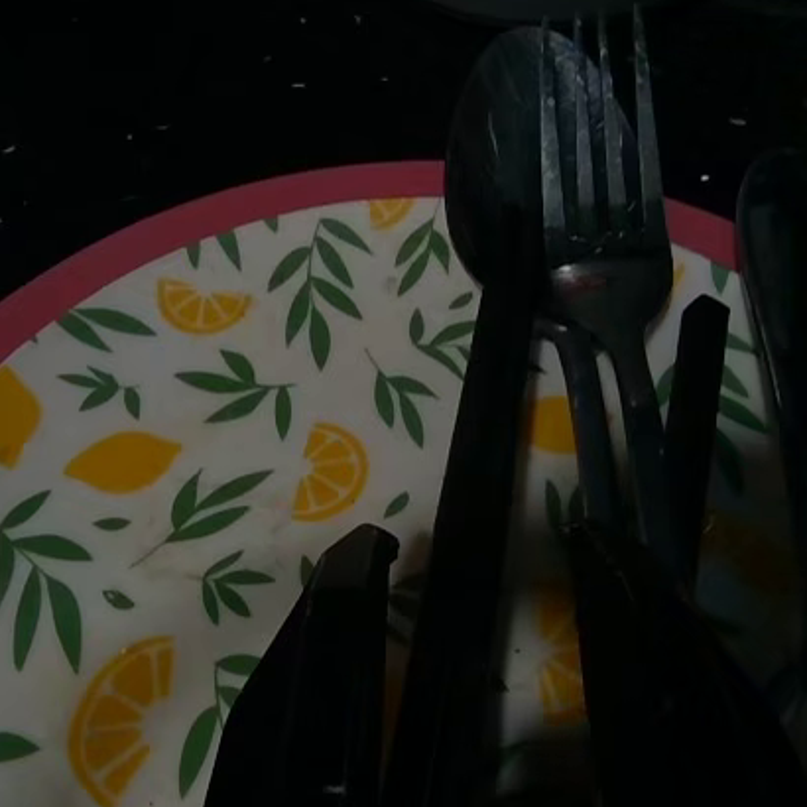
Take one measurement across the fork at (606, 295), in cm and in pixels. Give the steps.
Actual size: about 2.2 cm
Edge pixels: (557, 301), (670, 288)
Apparent size = sqrt((670 - 557)^2 + (301 - 288)^2) = 114 px
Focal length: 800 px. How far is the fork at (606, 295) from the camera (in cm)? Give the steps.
Distance from the camera = focal length * actual size / apparent size = 800 * 2.2 / 114 = 15.4 cm
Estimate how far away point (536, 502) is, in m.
0.137
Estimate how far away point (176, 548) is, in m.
0.142
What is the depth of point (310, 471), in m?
0.149
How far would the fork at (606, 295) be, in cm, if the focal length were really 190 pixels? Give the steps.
Distance from the camera = focal length * actual size / apparent size = 190 * 2.2 / 114 = 3.7 cm
